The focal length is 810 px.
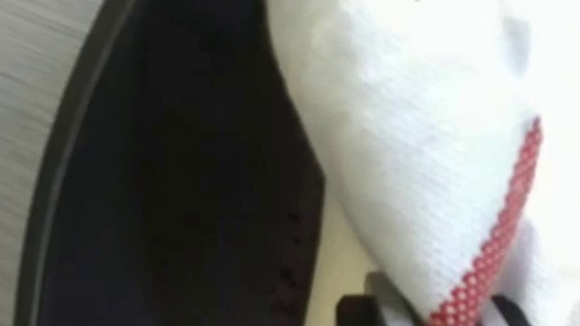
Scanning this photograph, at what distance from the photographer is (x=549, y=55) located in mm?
169

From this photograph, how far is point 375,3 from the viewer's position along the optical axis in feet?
0.498

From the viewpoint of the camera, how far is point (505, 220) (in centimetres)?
14.6

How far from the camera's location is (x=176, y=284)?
8.46 inches

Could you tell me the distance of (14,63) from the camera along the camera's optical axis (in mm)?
247

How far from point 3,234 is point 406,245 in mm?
154

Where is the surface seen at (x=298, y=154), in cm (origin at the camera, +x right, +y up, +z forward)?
(0.2, 0.2, 20.9)

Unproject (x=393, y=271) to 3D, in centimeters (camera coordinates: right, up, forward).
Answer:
(1.9, -2.0, 14.7)

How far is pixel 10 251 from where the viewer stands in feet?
0.820

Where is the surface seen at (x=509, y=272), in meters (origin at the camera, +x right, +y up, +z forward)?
(0.043, -0.021, 0.157)

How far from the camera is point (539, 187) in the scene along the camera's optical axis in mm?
161

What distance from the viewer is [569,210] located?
0.161 metres

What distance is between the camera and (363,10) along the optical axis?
0.151 metres
